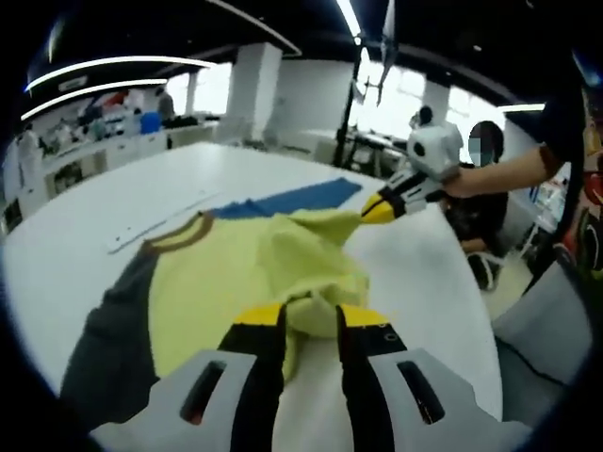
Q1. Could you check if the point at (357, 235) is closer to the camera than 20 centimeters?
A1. No.

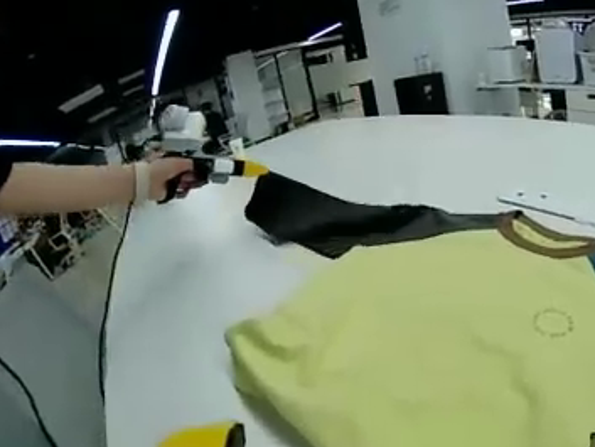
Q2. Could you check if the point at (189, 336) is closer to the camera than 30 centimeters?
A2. No.

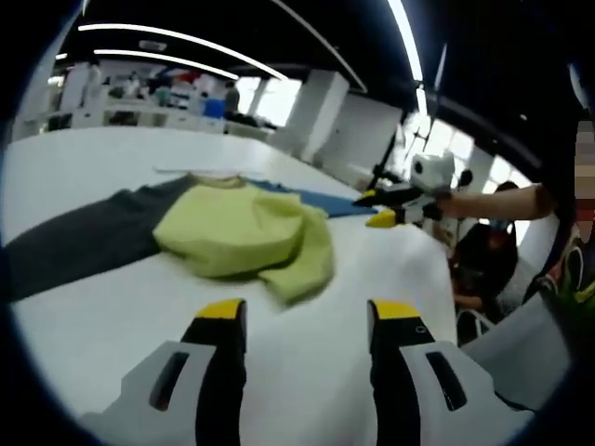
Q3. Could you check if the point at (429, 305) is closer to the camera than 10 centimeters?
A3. No.

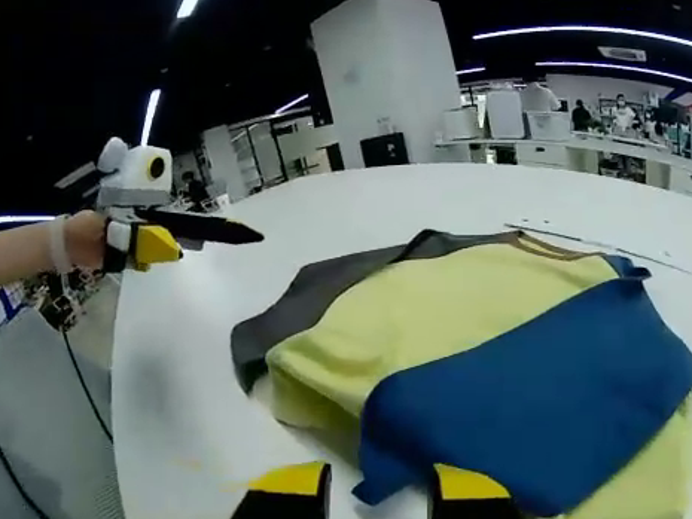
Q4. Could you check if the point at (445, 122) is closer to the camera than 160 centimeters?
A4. No.

